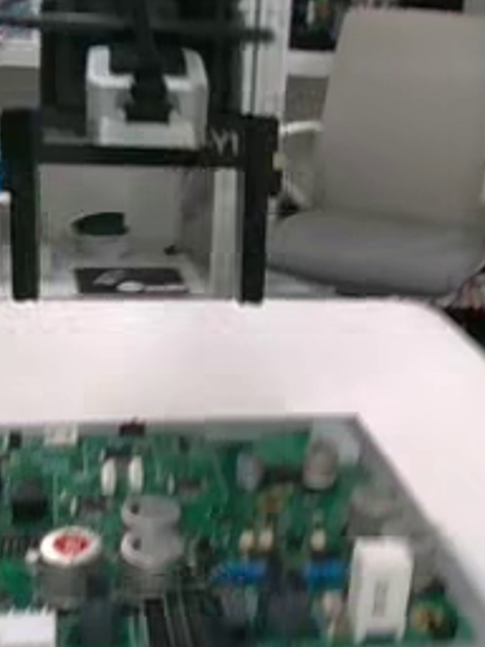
i need the depth for the spot at pixel (71, 140)
Give it in meters.
The spot at pixel (71, 140) sits about 0.4 m away.

Of the spot at pixel (39, 542) and the spot at pixel (448, 64), is the latter farther from the camera?
yep

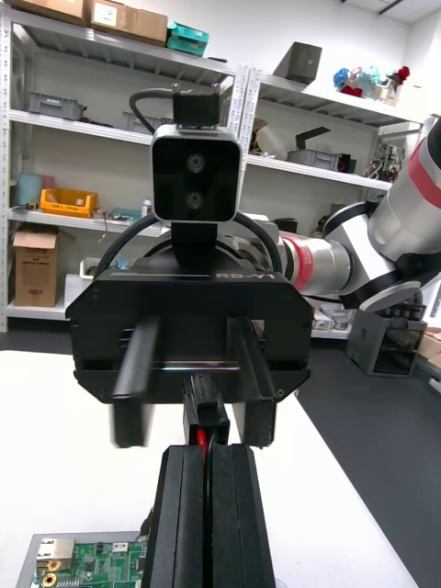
i need the depth for the spot at pixel (283, 13)
Give it in meters.
The spot at pixel (283, 13) sits about 2.5 m away.

Of the spot at pixel (419, 122) and the spot at pixel (295, 471), is the latter farther from the camera?
nope

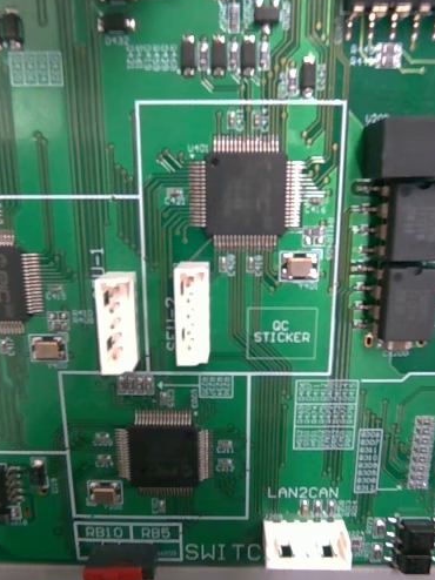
i need the depth for the spot at pixel (154, 365)
Give it in meters.
The spot at pixel (154, 365) sits about 0.2 m away.

